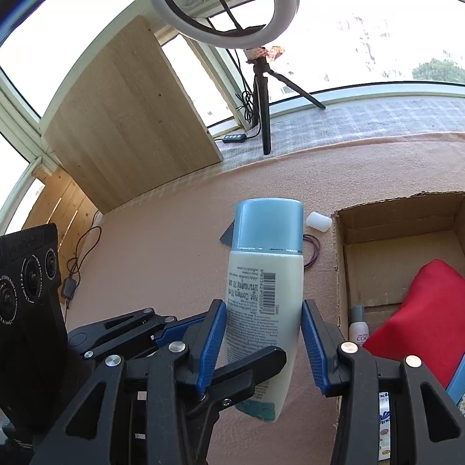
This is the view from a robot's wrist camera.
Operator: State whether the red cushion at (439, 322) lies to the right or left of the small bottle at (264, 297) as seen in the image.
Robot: right
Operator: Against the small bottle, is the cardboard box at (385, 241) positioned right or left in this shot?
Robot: right
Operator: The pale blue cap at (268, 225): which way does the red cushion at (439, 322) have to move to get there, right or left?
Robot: left
